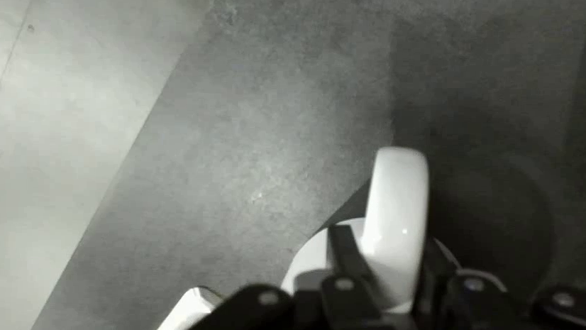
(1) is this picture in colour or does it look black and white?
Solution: pretty much black and white
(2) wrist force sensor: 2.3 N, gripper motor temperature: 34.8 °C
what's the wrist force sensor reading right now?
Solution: 2.3 N
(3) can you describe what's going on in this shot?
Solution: a gripper with dark fingers is at the bottom of the view, right up against a shiny white object with a raised, curved handle-like part. behind it is a flat grey surface, with a paler area off to the left and dark shadow on the right.
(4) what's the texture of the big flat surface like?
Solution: it's mottled and speckled, with cloudy patches of lighter and darker grey.
(5) Guess how far point <152, 157> is from the lens. (Unit: cm)
Solution: 25.4 cm
(6) In this photo, does point <149, 246> lie less than 10 cm from the point the shot was taken from? True or false?
Solution: false
